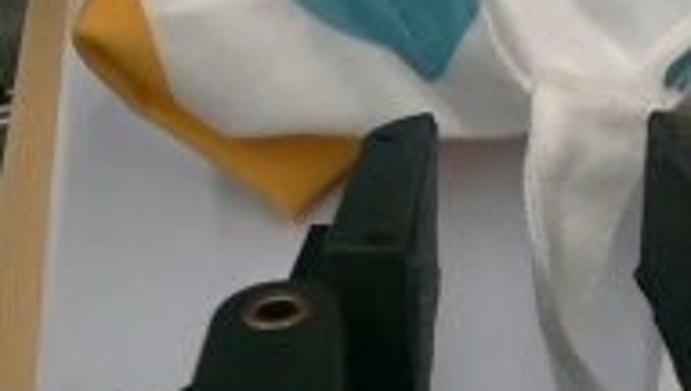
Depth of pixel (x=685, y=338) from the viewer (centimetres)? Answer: 8.3 cm
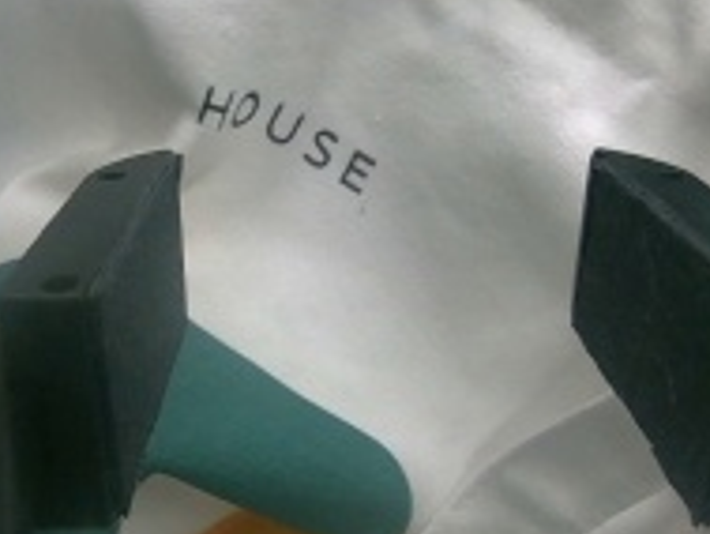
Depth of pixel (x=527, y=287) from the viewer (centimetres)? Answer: 18.0 cm
